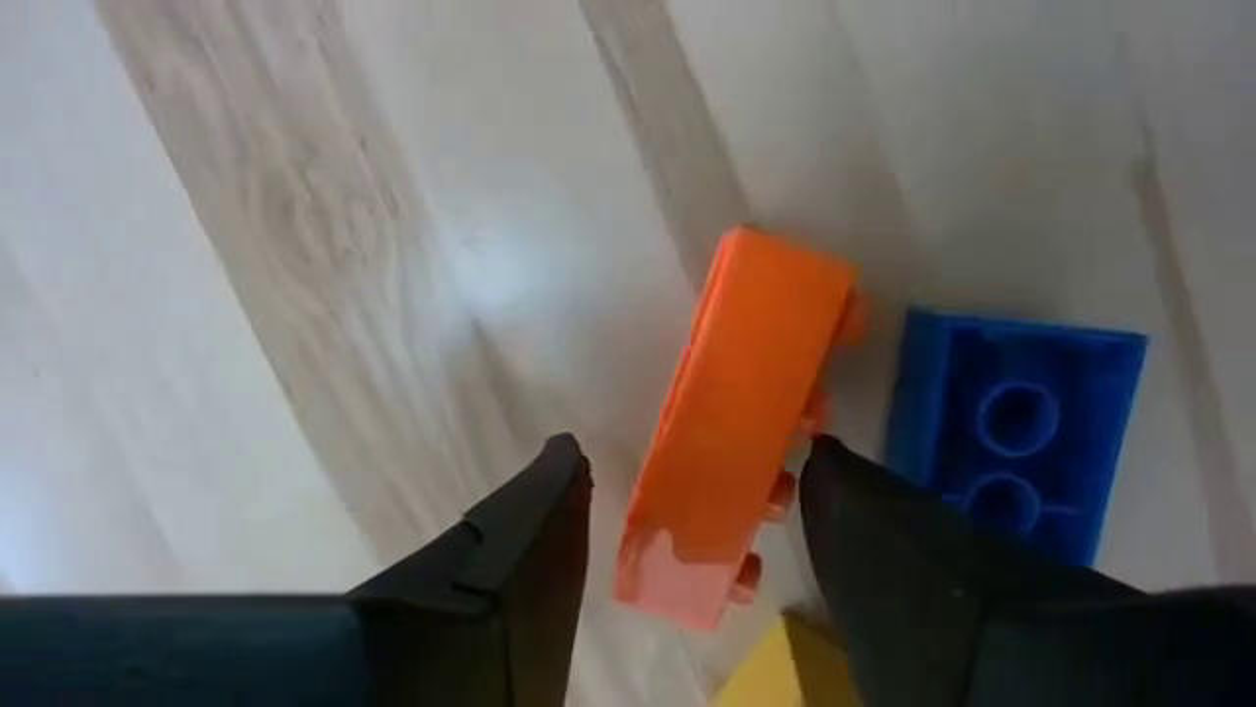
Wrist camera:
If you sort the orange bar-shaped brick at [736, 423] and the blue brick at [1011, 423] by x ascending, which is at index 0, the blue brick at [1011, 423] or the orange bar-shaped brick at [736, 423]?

The orange bar-shaped brick.

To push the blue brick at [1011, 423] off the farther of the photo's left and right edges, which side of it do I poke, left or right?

Right.

